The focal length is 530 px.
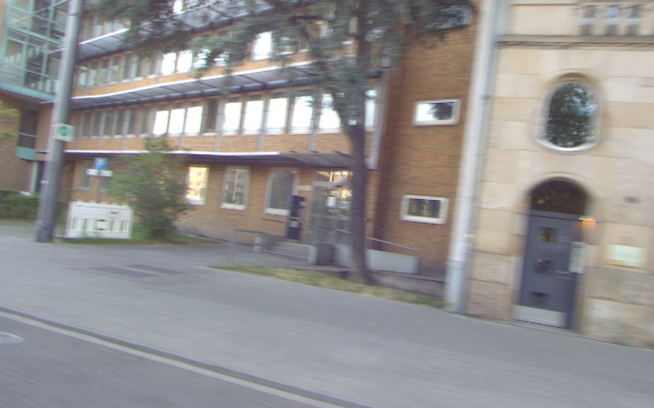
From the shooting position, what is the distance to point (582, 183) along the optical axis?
33.0 ft

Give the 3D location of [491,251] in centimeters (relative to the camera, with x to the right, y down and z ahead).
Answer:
(329, 92, 1053)

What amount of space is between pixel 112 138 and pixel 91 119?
11.1 feet

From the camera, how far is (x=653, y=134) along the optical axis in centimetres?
972

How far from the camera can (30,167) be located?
130ft

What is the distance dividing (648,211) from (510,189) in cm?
247

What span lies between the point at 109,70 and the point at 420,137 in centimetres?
2273

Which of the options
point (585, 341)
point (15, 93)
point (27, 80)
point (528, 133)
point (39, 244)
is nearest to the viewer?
point (585, 341)

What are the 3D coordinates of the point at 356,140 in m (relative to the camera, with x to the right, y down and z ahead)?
(0.77, -1.54, 13.54)

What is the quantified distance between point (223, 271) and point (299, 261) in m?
4.78

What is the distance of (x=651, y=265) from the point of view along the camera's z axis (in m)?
9.62

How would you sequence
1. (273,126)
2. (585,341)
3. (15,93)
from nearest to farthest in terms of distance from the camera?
(585,341) < (273,126) < (15,93)

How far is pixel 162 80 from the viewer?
28252mm

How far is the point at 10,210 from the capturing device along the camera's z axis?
21234 mm

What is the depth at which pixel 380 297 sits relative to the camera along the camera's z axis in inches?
457

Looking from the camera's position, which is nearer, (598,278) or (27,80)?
(598,278)

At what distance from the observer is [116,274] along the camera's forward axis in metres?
10.2

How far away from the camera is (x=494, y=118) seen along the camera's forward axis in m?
10.7

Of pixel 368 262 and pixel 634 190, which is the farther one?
pixel 368 262

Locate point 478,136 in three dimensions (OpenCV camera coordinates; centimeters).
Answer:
(313, -133, 1098)

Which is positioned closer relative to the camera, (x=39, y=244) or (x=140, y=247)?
(x=39, y=244)

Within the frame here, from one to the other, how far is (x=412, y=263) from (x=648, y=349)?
21.8 feet

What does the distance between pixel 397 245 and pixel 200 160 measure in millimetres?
11473
